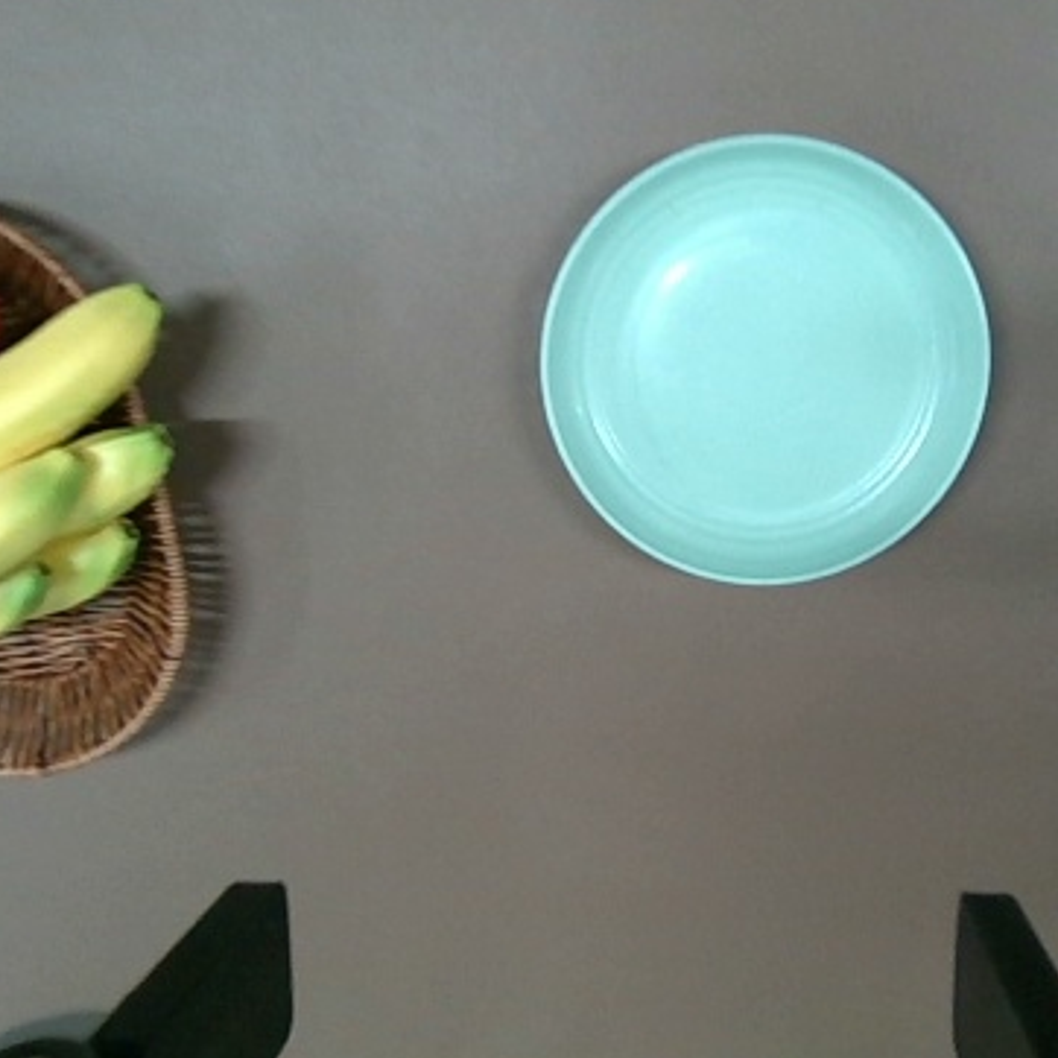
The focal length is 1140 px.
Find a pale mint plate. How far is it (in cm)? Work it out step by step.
Pixel: (767, 340)
Edges: (765, 135), (765, 583)
Size in pixels = 583 - 135 = 448 px
Actual size ≈ 19.9 cm
Distance from the camera = focal length * actual size / size in pixels = 1140 * 19.9 / 448 = 50.6 cm
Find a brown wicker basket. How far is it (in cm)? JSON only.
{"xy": [59, 691], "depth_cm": 56.9}
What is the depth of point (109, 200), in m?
0.515
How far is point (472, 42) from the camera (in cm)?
49.3
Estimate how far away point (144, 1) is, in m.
0.493
